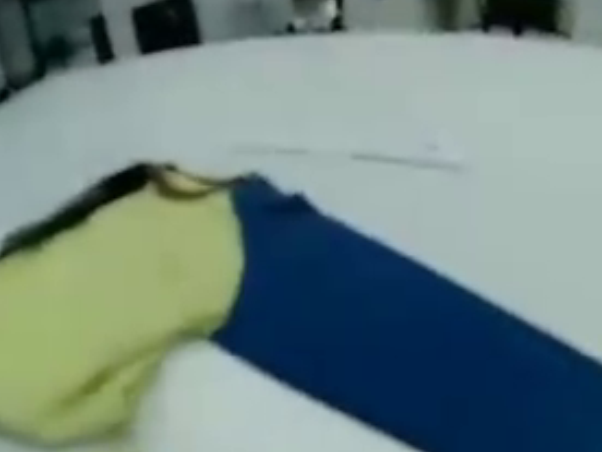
Please tell me the depth of point column 203, row 29 as seen from the camera. Give it in centimeters. No need to be exact. Write numbers in words.
two hundred fifty-eight centimetres
Please tell me the depth of the garment at pixel column 99, row 304 as seen from the camera. Give it in centimeters. No need to be exact. Write numbers in words.
thirty-five centimetres
Please tell me the depth of the blue template at pixel column 456, row 359 as seen from the camera. Give it in centimeters. No need to be exact. Write numbers in words.
twenty-five centimetres
Please tell me the depth of the strip at pixel column 360, row 153 as seen from the camera. Give it in centimeters. No need to be exact. Write numbers in words.
forty-eight centimetres
